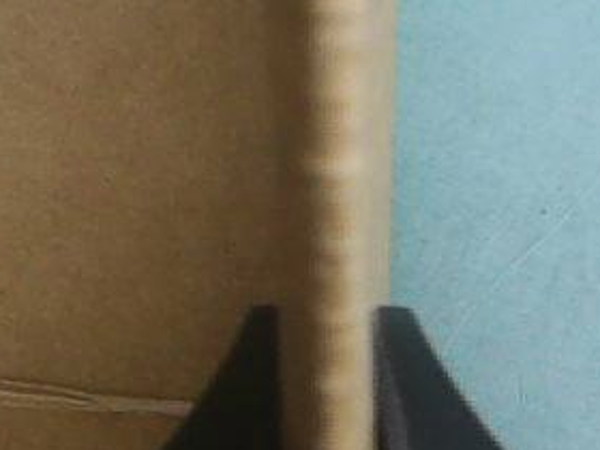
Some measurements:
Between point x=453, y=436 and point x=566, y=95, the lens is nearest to point x=453, y=436.
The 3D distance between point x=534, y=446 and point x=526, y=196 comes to 78 mm.
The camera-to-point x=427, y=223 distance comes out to 347 mm.
